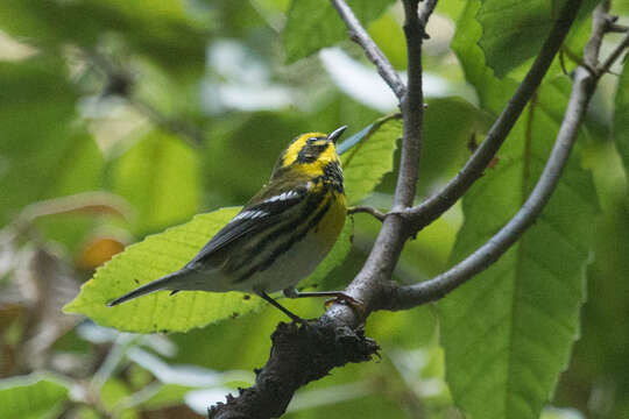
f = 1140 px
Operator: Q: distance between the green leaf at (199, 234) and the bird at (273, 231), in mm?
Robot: 40
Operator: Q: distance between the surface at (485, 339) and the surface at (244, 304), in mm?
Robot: 106
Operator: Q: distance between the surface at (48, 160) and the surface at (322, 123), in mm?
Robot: 181
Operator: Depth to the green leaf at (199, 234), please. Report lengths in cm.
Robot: 43.3
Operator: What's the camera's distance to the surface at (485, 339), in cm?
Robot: 47.7
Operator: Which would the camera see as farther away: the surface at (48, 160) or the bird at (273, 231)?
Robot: surface at (48, 160)
